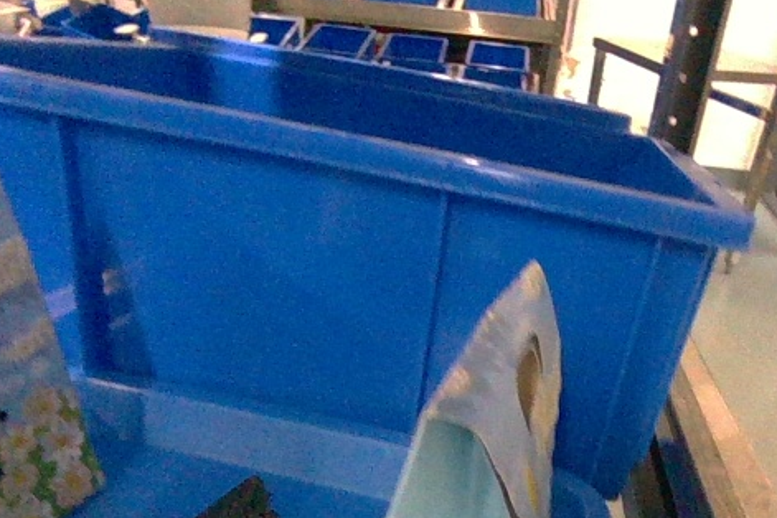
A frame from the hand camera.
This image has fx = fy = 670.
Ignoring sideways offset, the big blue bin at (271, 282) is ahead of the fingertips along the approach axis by 22.6 centimetres.
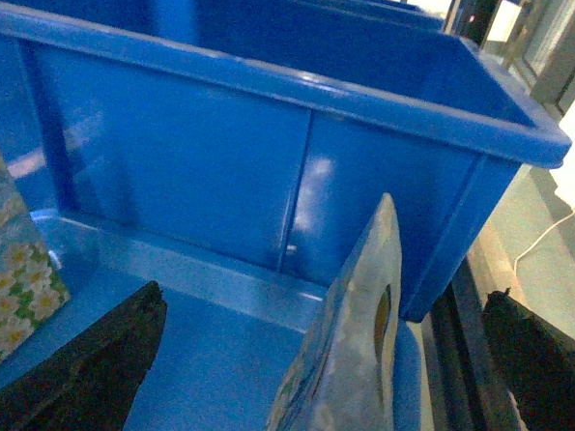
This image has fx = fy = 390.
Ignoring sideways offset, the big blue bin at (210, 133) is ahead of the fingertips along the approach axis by 15.6 centimetres.
